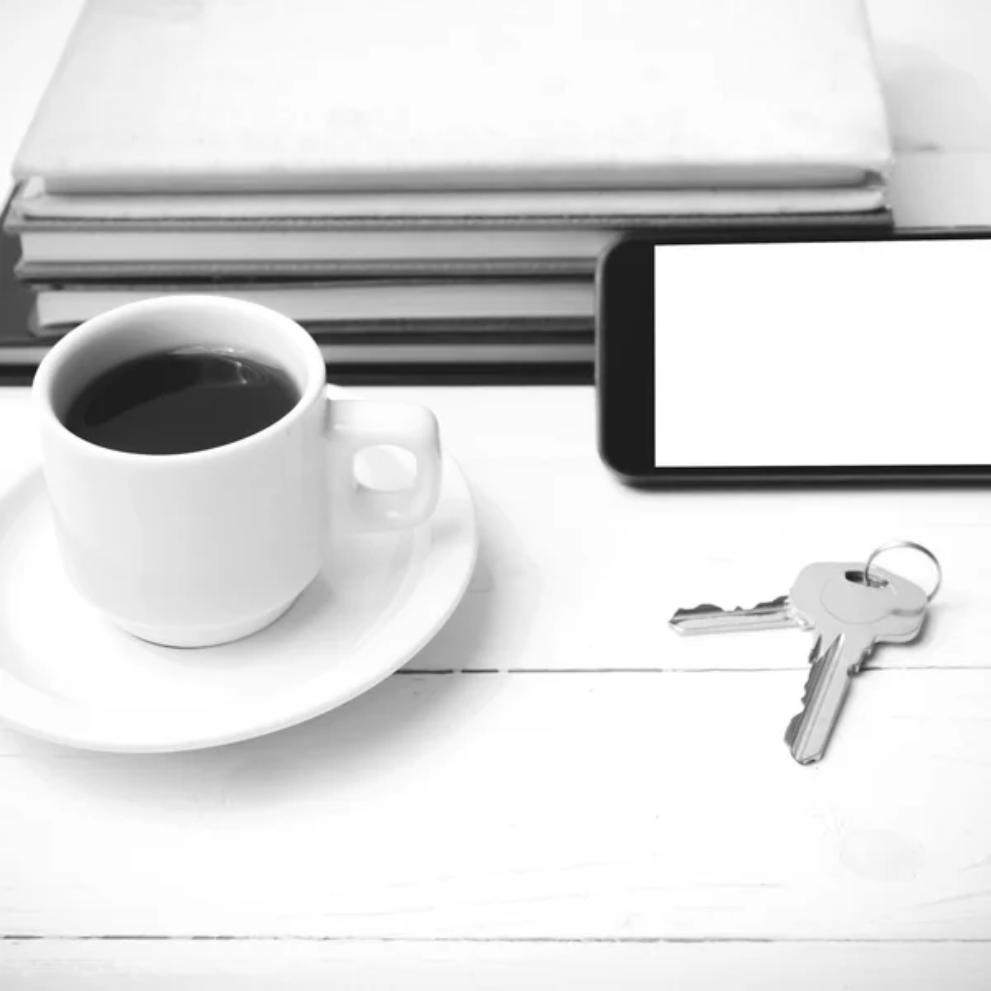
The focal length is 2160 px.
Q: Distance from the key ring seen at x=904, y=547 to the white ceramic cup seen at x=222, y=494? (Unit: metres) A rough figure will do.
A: 0.16 m
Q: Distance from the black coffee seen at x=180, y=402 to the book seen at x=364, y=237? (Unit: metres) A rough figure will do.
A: 0.09 m
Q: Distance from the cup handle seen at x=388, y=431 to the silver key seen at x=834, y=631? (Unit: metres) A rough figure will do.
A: 0.11 m
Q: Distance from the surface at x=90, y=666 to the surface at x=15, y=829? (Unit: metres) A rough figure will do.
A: 0.04 m
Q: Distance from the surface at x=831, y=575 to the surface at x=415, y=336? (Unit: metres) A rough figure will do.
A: 0.12 m
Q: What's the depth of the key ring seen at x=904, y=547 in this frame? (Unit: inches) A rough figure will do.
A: 19 in
